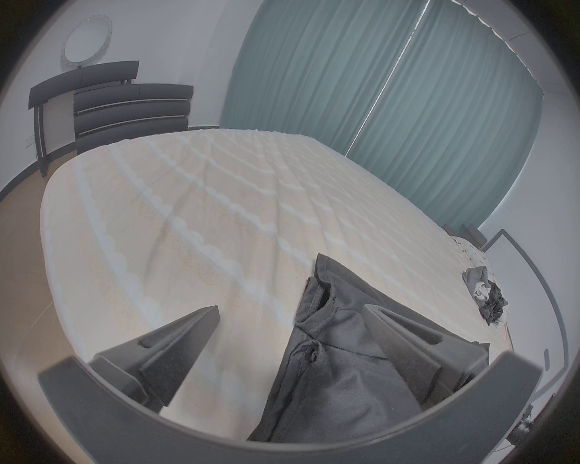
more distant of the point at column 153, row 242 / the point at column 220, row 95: The point at column 220, row 95.
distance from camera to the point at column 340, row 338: 12.5 cm.
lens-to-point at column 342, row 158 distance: 97.9 cm.
